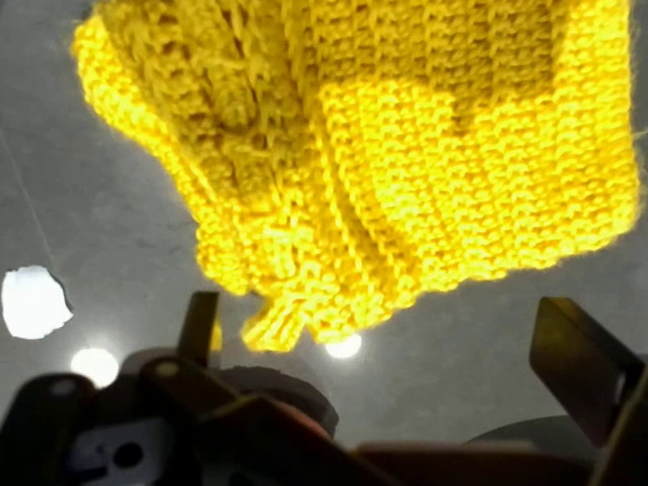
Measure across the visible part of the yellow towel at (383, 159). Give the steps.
Real size ~ 20.2 cm
Opposite edges: (158, 159), (634, 159)
Apparent size = 634 - 158 = 476 px
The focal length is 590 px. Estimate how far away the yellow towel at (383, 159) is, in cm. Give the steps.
Depth = focal length * real size / apparent size = 590 * 20.2 / 476 = 25.0 cm
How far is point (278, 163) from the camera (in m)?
0.220
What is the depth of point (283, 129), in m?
0.219
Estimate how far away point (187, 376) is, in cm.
11.3
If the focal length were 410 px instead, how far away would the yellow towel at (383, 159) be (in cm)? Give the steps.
Depth = focal length * real size / apparent size = 410 * 20.2 / 476 = 17.4 cm
